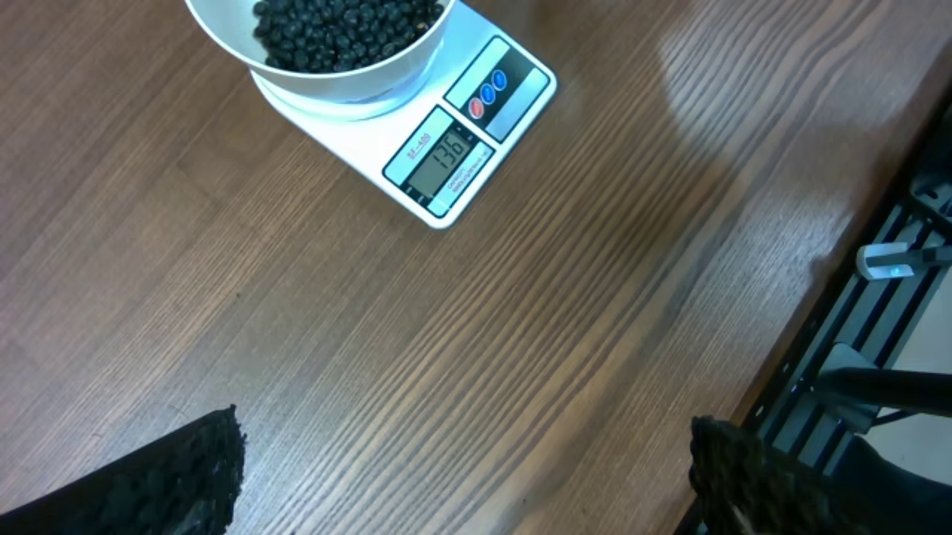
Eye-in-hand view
Query: In gripper-forward terms, how far away is the round white bowl seen at x=302, y=83 from the tips?
Result: 22.1 cm more.
Query: Give me the in-plane correction for aiming the gripper at the round white bowl seen at x=302, y=83.
Result: The offset is 9.9 cm left and 4.6 cm up.
